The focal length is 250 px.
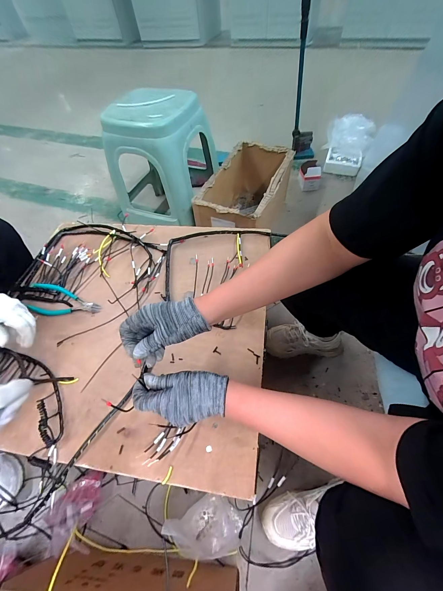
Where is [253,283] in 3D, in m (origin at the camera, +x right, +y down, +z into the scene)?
(0.047, -0.018, 0.370)

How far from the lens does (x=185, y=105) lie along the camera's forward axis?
2.750 ft

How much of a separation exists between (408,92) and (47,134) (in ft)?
7.211

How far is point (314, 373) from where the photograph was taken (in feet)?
2.530

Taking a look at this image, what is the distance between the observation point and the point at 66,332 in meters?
0.575

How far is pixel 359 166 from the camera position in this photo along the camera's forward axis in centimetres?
127.8

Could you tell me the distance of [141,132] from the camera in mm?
778

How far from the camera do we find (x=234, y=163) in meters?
1.028

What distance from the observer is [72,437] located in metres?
0.455

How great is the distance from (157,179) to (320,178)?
2.655 feet

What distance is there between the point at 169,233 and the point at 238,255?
8.27 inches

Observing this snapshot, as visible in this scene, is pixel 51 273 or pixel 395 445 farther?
pixel 51 273

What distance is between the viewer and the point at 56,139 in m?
1.782

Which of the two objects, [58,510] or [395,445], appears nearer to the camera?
[395,445]

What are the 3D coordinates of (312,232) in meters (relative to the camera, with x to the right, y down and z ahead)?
(0.131, -0.090, 0.365)

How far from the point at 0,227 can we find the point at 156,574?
0.816 m

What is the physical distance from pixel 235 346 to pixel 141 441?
242 mm

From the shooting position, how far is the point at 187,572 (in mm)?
497

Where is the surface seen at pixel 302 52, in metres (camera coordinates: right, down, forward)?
(0.375, -1.129, 1.180)

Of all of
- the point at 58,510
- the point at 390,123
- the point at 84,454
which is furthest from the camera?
the point at 390,123

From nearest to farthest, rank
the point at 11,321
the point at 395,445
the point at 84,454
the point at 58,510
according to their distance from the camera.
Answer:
1. the point at 395,445
2. the point at 84,454
3. the point at 11,321
4. the point at 58,510

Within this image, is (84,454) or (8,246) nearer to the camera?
(84,454)

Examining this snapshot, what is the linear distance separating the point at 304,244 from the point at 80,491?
76.9 cm
